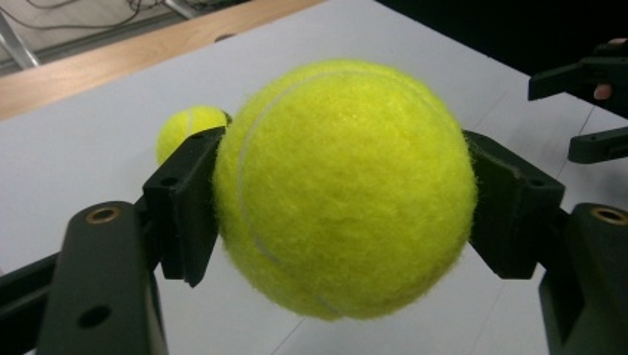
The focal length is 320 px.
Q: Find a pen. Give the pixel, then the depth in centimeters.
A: Not in the image.
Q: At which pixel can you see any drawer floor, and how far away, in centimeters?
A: Not in frame.
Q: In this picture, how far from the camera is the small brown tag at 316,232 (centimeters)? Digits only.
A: Can't see any small brown tag.
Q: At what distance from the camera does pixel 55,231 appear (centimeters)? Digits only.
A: 21.9
